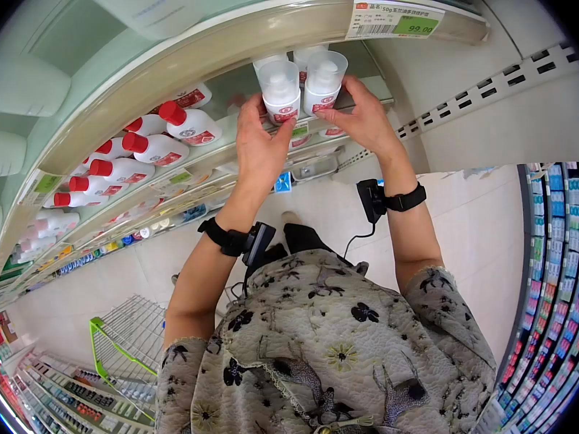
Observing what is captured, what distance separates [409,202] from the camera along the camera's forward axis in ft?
0.986

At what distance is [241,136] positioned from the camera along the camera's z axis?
262mm

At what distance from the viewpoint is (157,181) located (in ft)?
1.129

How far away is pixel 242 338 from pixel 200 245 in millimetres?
139

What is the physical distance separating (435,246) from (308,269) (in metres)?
0.217

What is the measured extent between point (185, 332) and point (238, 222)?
17.3 centimetres

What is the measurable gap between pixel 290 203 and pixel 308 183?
155mm

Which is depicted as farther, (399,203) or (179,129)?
(399,203)

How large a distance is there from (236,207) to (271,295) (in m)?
0.122

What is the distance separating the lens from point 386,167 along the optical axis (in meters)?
0.290

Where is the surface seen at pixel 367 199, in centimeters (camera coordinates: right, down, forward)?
(12.7, -2.9, 34.9)

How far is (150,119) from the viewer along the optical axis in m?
0.245

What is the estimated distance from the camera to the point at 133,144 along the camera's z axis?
210mm

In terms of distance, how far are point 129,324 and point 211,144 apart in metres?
0.784

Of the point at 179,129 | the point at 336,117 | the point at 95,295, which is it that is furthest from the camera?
the point at 95,295

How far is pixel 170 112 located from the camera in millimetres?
204

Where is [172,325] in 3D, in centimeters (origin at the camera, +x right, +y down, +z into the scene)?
(-15.9, 14.8, 24.7)

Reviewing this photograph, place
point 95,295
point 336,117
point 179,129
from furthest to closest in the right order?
point 95,295 > point 336,117 > point 179,129

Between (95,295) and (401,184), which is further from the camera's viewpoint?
(95,295)

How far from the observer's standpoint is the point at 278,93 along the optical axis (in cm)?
23.1

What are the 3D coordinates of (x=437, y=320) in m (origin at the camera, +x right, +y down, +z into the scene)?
(0.170, 0.116, 0.191)

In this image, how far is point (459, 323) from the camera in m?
0.171
